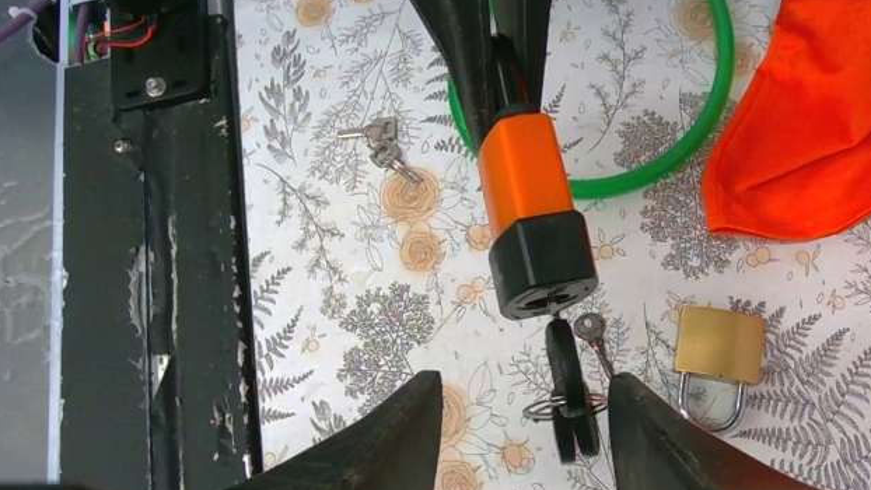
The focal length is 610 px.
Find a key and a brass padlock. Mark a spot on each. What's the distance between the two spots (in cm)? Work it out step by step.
Key: at (590, 322), depth ≈ 36.9 cm
Brass padlock: at (721, 333), depth ≈ 34.3 cm
Gap in the image plane ≈ 7.2 cm
Depth gap = 36.9 − 34.3 = 2.6 cm
Distance = √(gap in the image plane² + depth gap²) = √(7.2² + 2.6²) = 7.7 cm
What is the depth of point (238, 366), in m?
0.379
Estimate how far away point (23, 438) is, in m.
0.376
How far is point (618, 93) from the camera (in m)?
0.409
